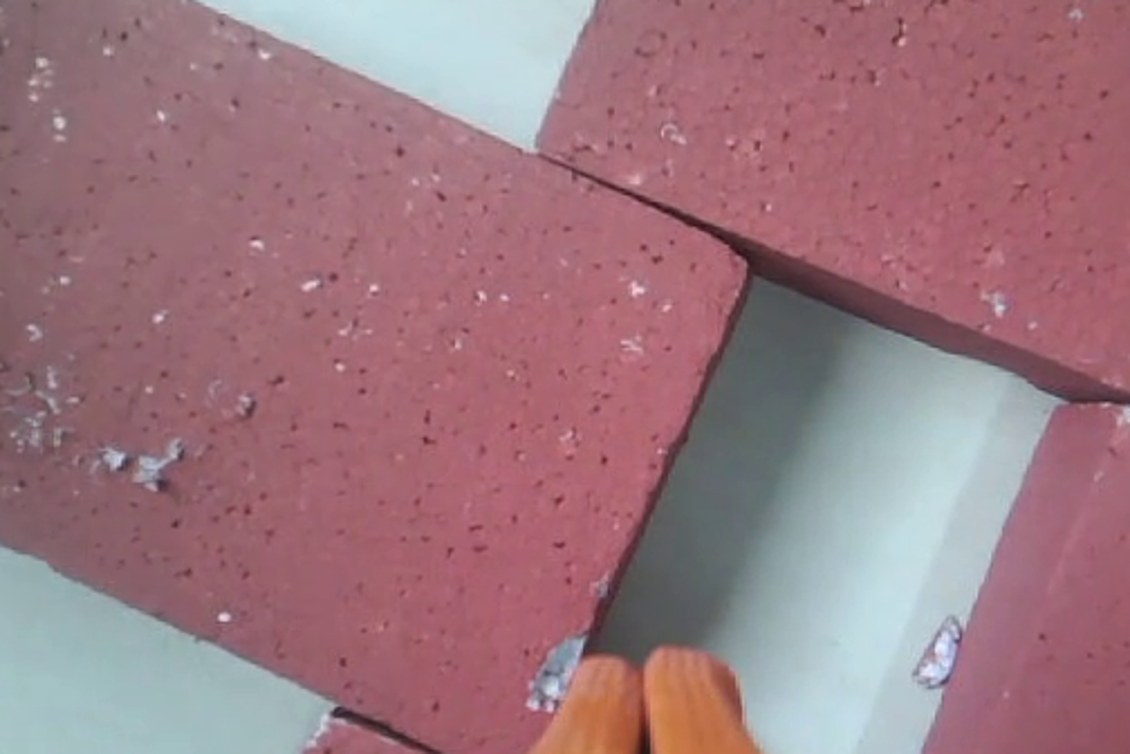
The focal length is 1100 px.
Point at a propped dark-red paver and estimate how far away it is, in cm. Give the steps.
Location: (424, 355)
Endpoints: (132, 603), (371, 83)
Apparent size = √((371 − 132)² + (603 − 83)²) = 572 px
Real size ≈ 11.8 cm
Depth = focal length × real size / apparent size = 1100 × 11.8 / 572 = 22.7 cm
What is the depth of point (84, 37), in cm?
23.0
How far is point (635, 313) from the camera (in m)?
0.224
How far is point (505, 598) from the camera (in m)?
0.227
